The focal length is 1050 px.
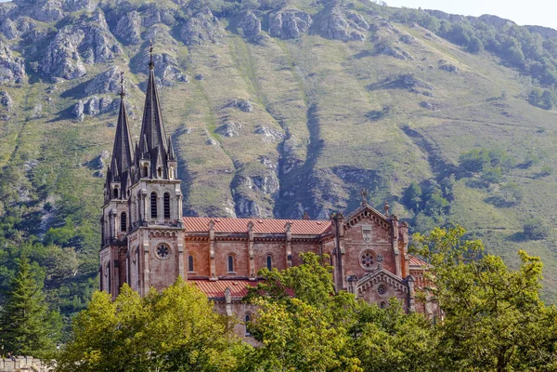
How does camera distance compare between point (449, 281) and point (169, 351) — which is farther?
point (169, 351)

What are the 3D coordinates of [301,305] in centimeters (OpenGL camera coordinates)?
(149, -782, -6894)

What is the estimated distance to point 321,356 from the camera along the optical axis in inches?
2489

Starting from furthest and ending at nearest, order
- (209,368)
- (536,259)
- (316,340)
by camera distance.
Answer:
(209,368) > (316,340) > (536,259)

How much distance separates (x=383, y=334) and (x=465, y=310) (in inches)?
750

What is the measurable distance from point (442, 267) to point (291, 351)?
11.9 m

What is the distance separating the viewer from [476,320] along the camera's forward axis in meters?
58.0

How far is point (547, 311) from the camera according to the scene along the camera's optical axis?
55719 millimetres

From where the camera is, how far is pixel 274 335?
215 feet

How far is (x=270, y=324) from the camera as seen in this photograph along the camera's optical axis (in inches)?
2591

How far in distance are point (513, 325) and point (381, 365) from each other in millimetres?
16793

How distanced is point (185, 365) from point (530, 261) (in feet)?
101

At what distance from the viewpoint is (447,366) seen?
58.7 meters

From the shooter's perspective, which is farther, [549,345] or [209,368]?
[209,368]

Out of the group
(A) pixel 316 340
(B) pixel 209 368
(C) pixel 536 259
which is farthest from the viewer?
(B) pixel 209 368

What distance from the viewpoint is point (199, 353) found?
7800cm

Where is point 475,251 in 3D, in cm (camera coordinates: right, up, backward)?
(1131, -375, -6028)

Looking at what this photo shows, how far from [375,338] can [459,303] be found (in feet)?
58.8

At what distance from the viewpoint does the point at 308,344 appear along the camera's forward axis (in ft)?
210

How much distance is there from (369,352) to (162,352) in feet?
54.5

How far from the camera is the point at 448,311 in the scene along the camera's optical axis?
57.4 m

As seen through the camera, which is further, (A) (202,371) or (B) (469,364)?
(A) (202,371)

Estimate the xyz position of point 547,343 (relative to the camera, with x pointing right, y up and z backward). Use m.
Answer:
(14.16, -8.29, -55.41)
